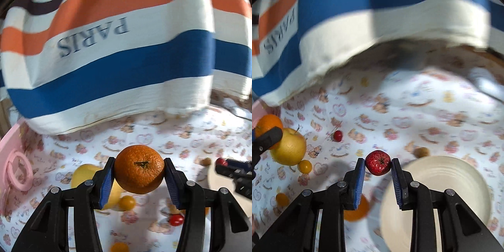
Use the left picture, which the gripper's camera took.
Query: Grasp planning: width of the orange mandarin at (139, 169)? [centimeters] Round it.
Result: 4
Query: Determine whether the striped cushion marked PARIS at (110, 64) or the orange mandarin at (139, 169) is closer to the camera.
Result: orange mandarin
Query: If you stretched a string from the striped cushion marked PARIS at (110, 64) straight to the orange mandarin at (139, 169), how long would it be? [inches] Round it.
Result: 6
